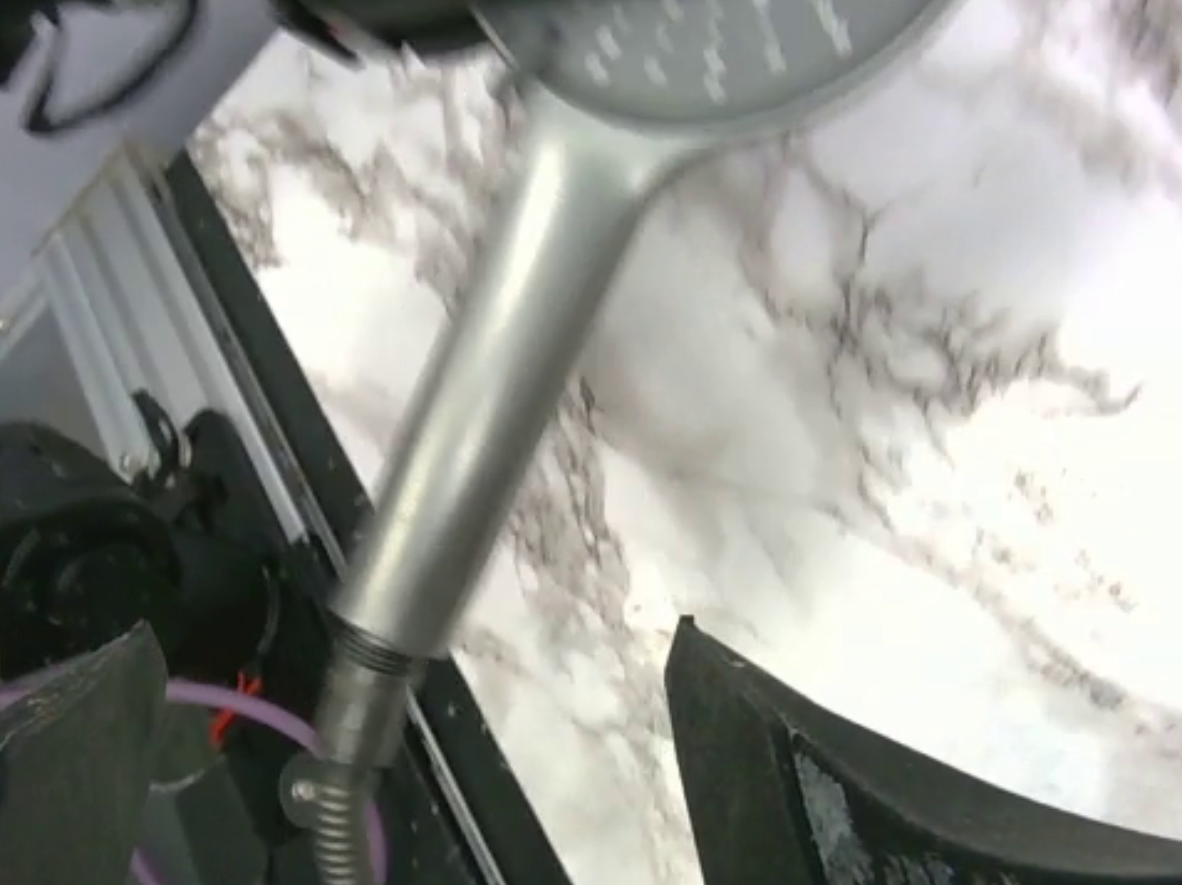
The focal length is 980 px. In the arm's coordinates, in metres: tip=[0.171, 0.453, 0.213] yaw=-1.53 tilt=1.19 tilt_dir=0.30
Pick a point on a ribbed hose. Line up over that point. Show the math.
Ribbed hose: pixel (343, 854)
Spot straight below the gripper: (765, 715)
Gap right in the image ≈ -0.066 m
Gap up in the image ≈ -0.035 m
Image right, in the arm's axes = (cos(yaw), sin(yaw)) = (cos(-1.53), sin(-1.53)) = (0.041, -0.999)
Image up, in the arm's axes = (-sin(yaw), cos(yaw)) = (0.999, 0.041)
Move = gap right * image right + gap up * image up = -0.066 * (0.041, -0.999) + (-0.035) * (0.999, 0.041) = (-0.038, 0.064) m
Goal = tip + move = (0.171, 0.453) + (-0.038, 0.064) = (0.133, 0.517) m
Length of the move = sqrt((-0.038)^2 + 0.064^2) = 0.074 m
Lined up before moving (within 0.02 m)? 0.074 >= 0.02, so no
